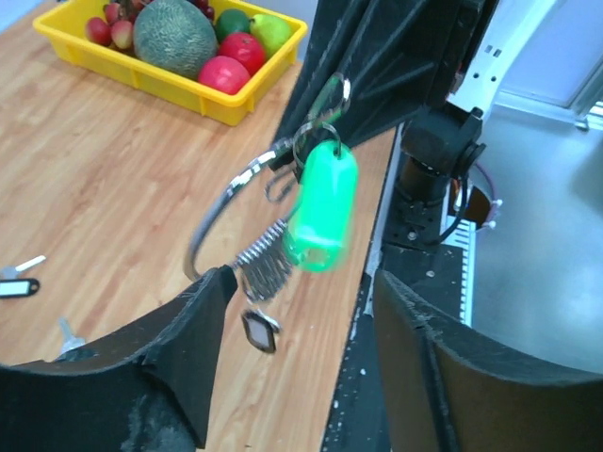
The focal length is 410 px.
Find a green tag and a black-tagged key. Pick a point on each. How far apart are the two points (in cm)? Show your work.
Green tag: at (317, 237), depth: about 13.4 cm
Black-tagged key: at (22, 287), depth: about 44.0 cm
Offset in the image plane: about 31.7 cm
Depth offset = 44.0 - 13.4 = 30.6 cm
Straight-line distance = sqrt(offset in the image plane^2 + depth offset^2) = sqrt(31.7^2 + 30.6^2) = 44.1 cm
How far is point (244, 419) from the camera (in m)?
0.39
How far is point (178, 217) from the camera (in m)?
0.52
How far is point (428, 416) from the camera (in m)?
0.08
